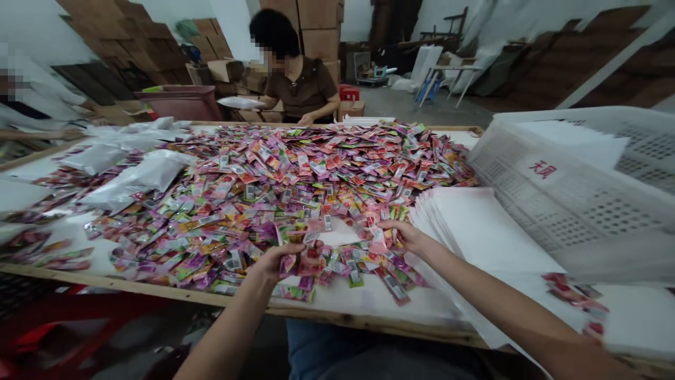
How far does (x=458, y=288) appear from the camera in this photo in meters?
0.273

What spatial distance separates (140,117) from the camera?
145.9 cm

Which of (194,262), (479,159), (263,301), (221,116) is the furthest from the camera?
(221,116)

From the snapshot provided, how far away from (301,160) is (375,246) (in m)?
0.356

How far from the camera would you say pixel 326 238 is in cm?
49.1

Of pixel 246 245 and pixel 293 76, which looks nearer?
pixel 246 245

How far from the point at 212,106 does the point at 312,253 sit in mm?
2158

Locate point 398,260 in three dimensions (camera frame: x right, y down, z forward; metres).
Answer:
(0.168, 0.234, 0.418)

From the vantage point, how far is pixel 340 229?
1.672 feet

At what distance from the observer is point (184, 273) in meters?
0.398

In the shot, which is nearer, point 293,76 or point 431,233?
point 431,233

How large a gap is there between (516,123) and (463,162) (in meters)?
0.193

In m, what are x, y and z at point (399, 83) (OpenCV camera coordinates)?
(1.738, -3.647, 4.265)

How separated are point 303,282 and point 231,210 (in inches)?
12.20

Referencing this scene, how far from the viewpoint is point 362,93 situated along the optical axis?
4675mm

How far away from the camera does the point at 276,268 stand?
270mm

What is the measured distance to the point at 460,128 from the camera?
1019 mm

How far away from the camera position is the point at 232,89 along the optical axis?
95.56 inches

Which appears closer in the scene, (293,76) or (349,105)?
(293,76)

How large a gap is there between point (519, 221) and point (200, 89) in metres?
2.305

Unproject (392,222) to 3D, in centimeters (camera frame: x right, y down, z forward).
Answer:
(11.3, 7.9, 31.2)

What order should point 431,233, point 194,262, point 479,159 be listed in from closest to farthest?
point 194,262, point 431,233, point 479,159

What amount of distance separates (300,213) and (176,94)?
1.968 metres
